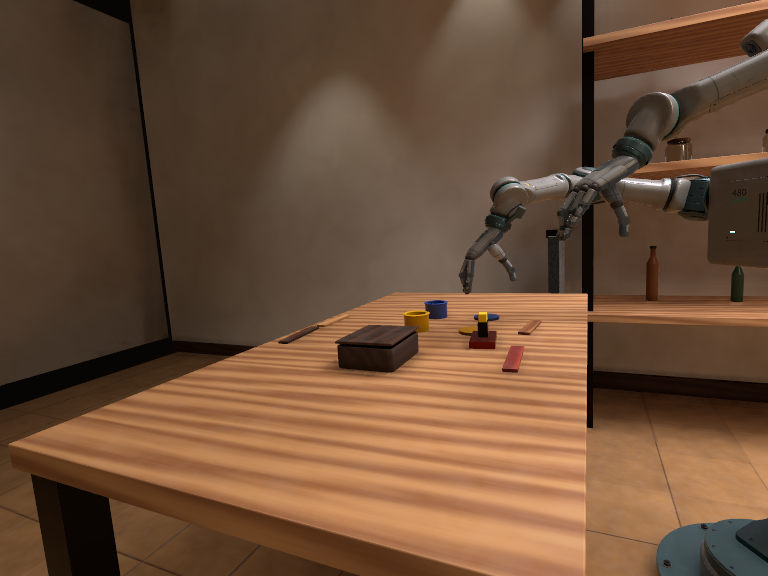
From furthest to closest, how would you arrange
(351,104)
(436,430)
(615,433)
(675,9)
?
(351,104), (675,9), (615,433), (436,430)

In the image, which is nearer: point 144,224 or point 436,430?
point 436,430

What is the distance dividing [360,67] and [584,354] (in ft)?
8.977

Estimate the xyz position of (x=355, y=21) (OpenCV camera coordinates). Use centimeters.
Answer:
(-19.4, -181.1, 300.7)

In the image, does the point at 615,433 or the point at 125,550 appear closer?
the point at 125,550

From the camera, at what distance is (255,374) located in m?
0.940

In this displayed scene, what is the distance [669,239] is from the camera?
2.439 meters

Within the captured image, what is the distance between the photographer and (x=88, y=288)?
4.049 metres

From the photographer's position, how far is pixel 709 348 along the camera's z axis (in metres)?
2.435

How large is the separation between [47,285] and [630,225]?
14.539 feet

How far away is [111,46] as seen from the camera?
166.93 inches

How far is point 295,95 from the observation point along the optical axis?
328.2cm

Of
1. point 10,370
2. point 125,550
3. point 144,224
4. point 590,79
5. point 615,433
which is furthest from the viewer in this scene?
point 144,224

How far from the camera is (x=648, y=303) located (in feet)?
7.231

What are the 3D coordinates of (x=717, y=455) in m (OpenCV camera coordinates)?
(1.409, 0.708, 1.869)

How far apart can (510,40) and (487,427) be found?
2668mm

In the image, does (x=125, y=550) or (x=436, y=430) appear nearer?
(x=436, y=430)

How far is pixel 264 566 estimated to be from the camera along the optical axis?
1394 mm

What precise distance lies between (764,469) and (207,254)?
385.4 centimetres

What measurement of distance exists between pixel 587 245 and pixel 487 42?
146.4 centimetres

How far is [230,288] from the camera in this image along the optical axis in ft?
12.538

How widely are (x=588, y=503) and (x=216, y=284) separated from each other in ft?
10.751

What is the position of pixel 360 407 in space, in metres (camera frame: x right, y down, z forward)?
(-0.039, 0.198, 0.732)
